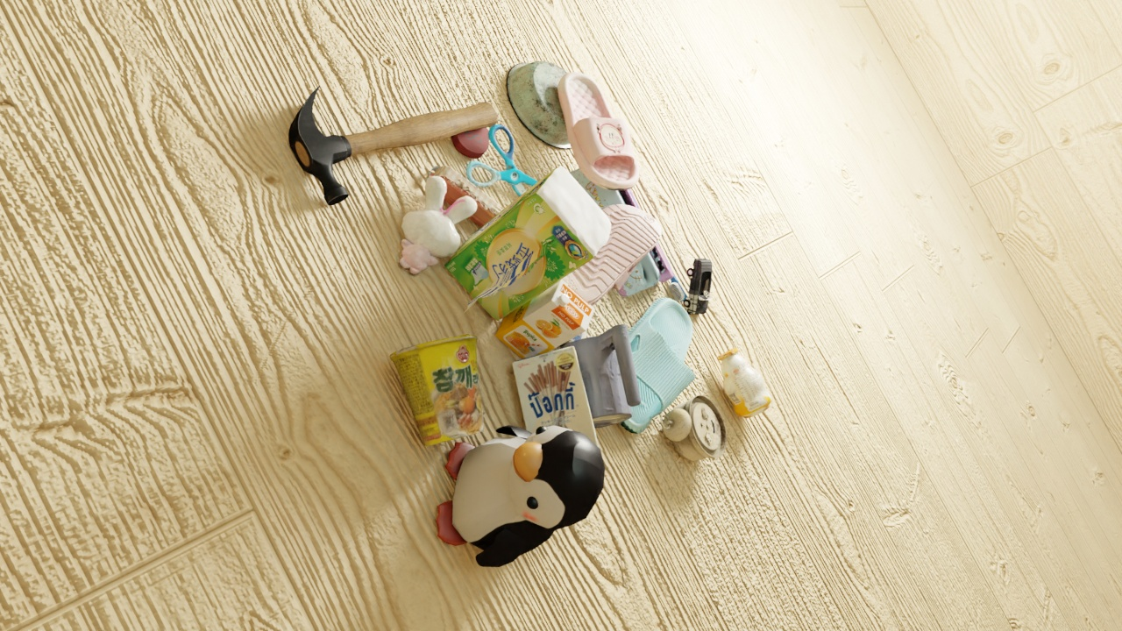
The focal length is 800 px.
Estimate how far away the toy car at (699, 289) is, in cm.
131.0
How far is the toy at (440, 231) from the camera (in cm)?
99.4
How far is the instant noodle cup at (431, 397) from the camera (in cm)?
88.7
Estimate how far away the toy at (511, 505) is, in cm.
85.9
